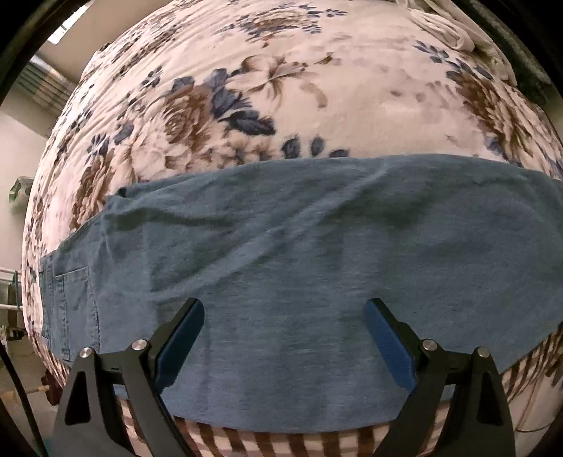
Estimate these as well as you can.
[request] If I'm looking through this camera, how far away is point 271,185 (mm)?
[reply] ~159 mm
[request] Depth to point 244,374, please. Give it in mm.
[reply] ~138 mm
[request] Point 392,104 vs point 309,58: is the first one farther from the camera?
[reply] No
[request] dist point 271,185 to point 244,374 (mm)?
[reply] ~146 mm
